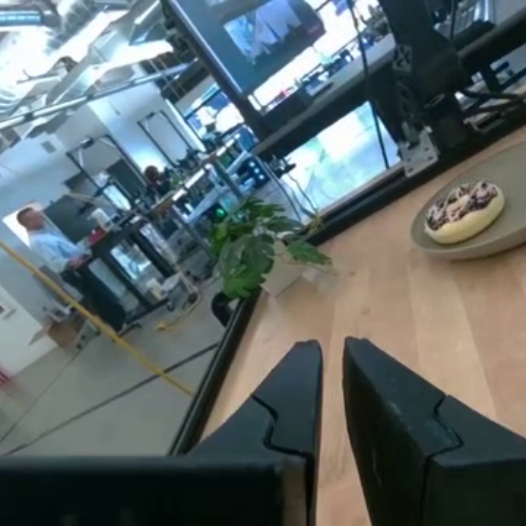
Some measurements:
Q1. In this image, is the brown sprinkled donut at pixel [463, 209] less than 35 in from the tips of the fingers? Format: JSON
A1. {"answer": true}

